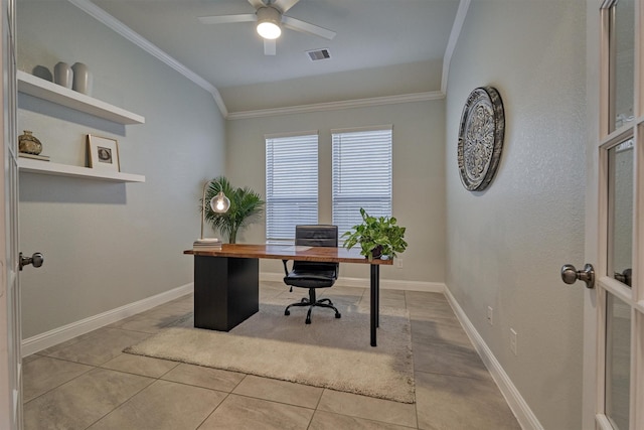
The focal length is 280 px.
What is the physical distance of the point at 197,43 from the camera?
10.6ft

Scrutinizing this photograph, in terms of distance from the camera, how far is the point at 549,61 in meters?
1.26

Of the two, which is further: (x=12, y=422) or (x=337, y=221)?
(x=337, y=221)

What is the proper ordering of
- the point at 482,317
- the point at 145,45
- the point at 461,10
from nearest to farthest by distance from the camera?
the point at 482,317 → the point at 461,10 → the point at 145,45

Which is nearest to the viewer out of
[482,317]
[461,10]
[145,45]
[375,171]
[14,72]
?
[14,72]

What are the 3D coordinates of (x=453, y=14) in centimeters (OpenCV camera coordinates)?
(127, -194, 272)

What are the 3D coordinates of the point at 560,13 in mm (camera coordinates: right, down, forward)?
(997, -839, 1170)

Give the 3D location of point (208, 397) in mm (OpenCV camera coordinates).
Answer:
(-687, 1105, 1702)

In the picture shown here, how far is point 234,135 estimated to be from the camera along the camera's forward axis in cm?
473

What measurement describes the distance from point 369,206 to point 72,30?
3706 millimetres

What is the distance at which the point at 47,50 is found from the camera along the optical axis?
7.50 feet

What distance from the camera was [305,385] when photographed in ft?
5.93

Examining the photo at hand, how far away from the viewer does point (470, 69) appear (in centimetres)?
249

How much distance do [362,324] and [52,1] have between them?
12.8 feet

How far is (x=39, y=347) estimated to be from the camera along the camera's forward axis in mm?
2229

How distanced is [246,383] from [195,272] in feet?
4.04

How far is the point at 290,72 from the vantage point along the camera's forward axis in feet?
12.6

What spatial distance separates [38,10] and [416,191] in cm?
421

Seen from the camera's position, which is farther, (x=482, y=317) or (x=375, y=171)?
(x=375, y=171)

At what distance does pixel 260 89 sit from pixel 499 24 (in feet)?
10.7

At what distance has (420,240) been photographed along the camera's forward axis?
4004 millimetres

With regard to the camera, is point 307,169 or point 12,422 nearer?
point 12,422

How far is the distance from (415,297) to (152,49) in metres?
4.40
